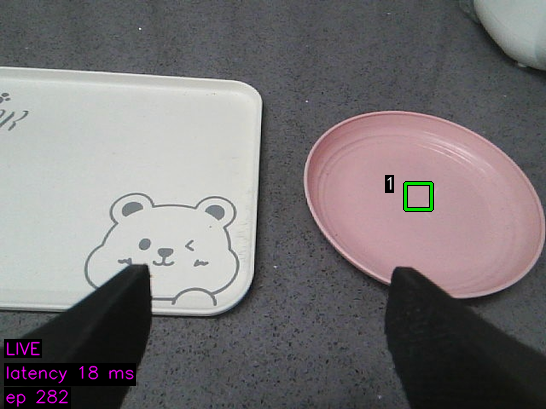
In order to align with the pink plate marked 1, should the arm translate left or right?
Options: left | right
right
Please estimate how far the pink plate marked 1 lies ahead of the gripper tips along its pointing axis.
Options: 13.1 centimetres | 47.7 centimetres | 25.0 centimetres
25.0 centimetres
